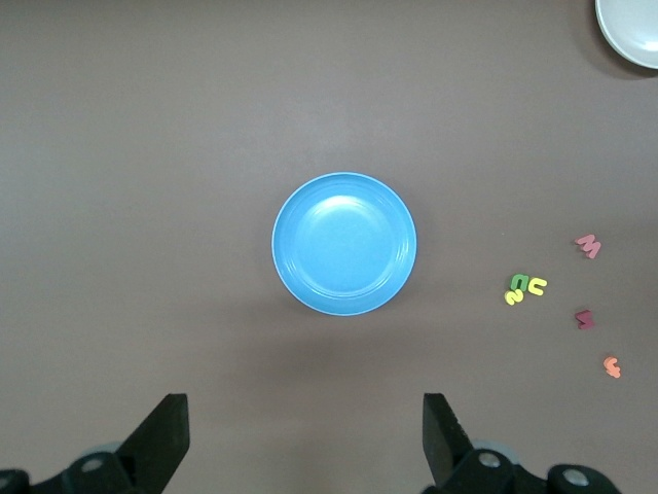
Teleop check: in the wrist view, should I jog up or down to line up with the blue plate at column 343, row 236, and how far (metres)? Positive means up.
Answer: 0.049
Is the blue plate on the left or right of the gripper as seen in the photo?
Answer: right
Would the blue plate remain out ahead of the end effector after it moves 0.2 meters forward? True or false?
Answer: True.
